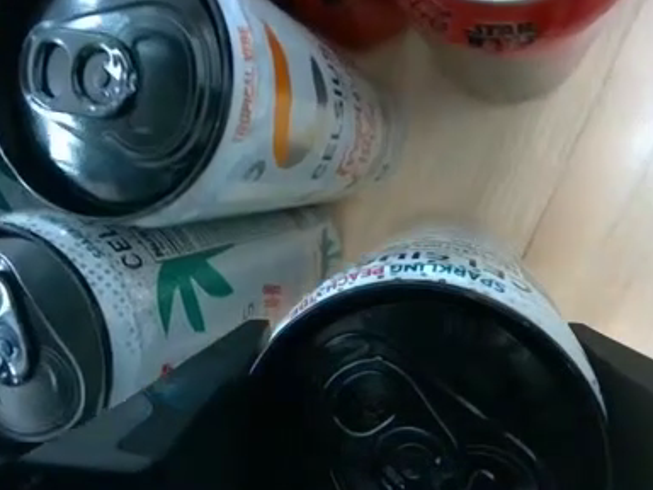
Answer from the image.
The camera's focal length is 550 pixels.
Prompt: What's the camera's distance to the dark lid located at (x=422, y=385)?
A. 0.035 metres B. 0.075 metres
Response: B

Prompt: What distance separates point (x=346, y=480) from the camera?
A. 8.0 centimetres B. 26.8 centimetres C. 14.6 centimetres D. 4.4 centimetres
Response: A

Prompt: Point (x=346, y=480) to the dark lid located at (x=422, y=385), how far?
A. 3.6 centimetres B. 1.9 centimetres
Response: B

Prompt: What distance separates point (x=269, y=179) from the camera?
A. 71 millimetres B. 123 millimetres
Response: B

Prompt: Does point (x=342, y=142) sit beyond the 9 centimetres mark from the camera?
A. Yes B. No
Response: A

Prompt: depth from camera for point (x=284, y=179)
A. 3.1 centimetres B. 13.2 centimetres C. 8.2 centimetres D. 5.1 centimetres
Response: B

